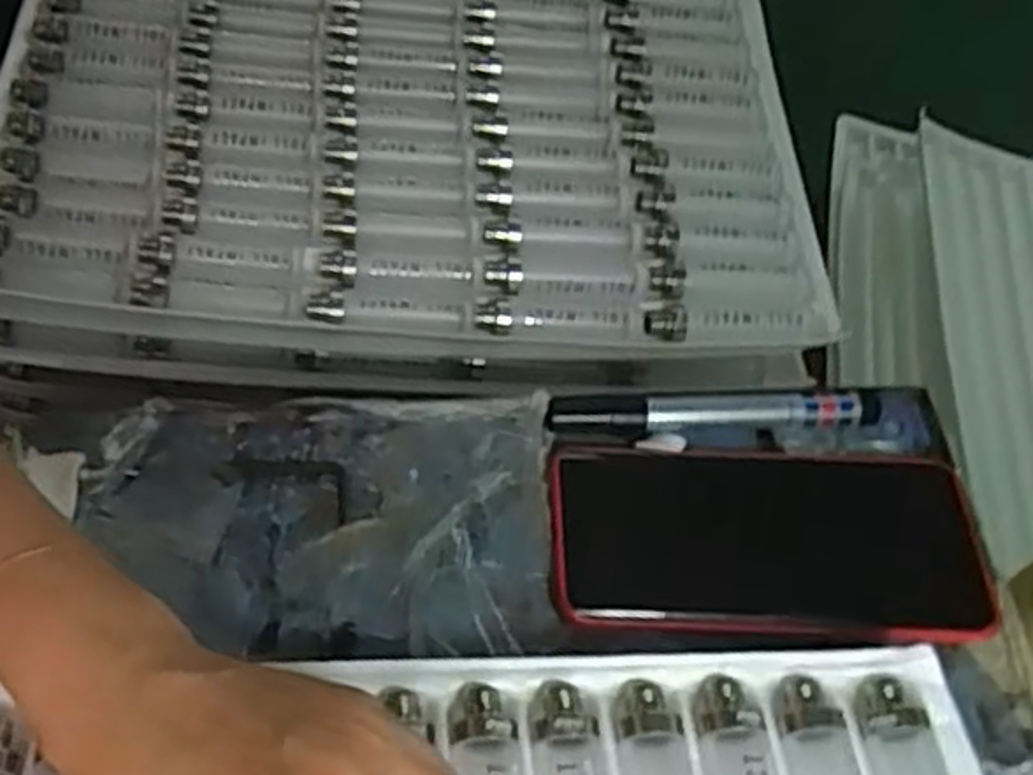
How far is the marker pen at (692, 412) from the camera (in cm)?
43.8
